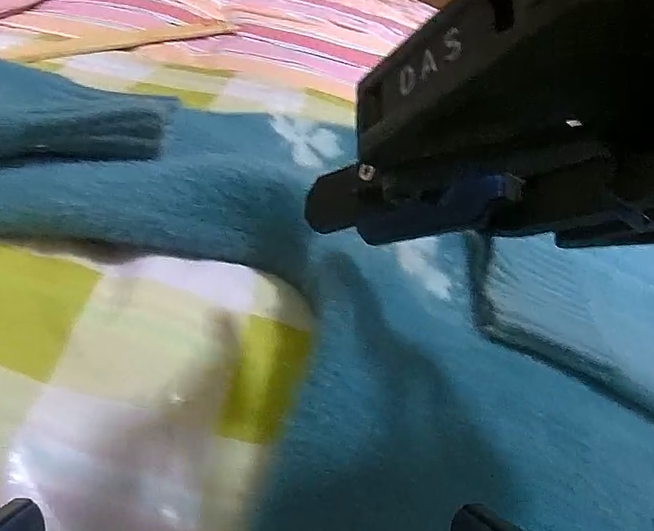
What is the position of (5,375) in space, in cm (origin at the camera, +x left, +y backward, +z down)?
(9.6, -16.7, 3.1)

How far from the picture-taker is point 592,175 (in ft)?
0.51

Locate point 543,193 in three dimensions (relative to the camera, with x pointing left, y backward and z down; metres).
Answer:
(-0.060, -0.166, -0.021)

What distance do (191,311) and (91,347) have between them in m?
0.04

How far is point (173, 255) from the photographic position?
233 mm

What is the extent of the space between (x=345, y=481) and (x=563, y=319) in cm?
14.8

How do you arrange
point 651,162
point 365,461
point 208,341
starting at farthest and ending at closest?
point 208,341 > point 365,461 > point 651,162

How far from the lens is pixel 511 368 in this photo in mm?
226

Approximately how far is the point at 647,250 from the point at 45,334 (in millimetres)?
371

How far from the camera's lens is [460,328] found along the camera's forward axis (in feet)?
0.76

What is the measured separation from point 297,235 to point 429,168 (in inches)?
4.55

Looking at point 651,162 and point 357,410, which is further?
point 357,410

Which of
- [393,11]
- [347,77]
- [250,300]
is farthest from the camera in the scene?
[393,11]

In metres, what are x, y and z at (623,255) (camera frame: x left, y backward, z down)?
(-0.187, -0.363, -0.012)

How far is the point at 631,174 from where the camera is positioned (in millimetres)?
111

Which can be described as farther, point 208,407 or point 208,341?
point 208,341

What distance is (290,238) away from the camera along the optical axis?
0.24 m

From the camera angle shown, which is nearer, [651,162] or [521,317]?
[651,162]

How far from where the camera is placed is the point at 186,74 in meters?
0.45

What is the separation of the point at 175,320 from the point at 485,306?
126 millimetres

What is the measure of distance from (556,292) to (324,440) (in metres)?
0.16

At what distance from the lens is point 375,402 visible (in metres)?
0.18

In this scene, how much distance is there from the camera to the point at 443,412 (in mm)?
192
